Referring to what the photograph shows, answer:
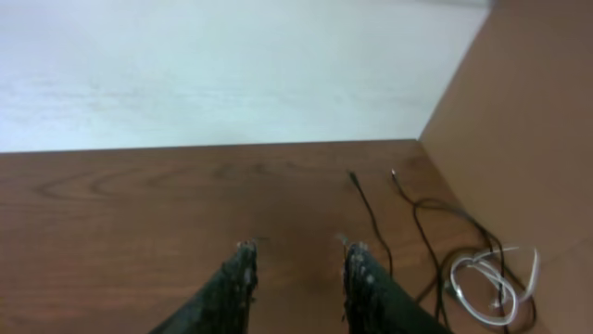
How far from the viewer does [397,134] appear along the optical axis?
835mm

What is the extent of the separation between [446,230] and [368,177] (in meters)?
0.201

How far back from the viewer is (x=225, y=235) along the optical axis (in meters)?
0.564

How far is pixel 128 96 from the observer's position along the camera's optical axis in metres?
0.588

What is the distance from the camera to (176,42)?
53.0 cm

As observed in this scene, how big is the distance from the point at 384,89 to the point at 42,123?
28.70 inches

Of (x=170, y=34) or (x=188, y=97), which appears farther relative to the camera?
(x=188, y=97)

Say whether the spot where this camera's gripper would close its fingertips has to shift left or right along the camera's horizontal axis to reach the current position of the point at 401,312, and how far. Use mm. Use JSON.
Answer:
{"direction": "right", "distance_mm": 21}

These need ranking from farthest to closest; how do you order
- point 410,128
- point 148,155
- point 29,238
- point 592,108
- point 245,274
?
point 410,128, point 148,155, point 29,238, point 592,108, point 245,274

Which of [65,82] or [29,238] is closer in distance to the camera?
[29,238]

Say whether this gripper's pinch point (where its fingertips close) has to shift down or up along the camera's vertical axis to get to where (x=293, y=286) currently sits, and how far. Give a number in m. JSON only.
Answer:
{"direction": "down", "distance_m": 0.172}

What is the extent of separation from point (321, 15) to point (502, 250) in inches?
23.21

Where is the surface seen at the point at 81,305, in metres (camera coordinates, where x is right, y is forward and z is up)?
(-0.322, 0.450, -0.212)

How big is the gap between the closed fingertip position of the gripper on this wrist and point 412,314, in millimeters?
43

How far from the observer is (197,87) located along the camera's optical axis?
0.605 metres

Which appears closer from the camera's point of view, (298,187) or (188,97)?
(188,97)

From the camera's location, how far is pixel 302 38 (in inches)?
22.56

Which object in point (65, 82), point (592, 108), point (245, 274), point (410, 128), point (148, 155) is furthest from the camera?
point (410, 128)

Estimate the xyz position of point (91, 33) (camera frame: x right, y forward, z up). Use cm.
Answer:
(-33.5, 49.2, 21.8)

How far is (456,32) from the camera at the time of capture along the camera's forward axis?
0.629m

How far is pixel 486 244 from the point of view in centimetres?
63.3

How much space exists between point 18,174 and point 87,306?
333 mm

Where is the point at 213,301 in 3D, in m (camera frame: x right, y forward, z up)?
(-0.017, 0.062, -0.028)

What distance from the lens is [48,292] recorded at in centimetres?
45.6

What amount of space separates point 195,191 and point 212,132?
5.97 inches

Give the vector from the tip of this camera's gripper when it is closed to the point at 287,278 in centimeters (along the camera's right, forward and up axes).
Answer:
(-1.0, 42.8, -16.2)

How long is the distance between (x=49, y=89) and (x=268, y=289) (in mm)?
535
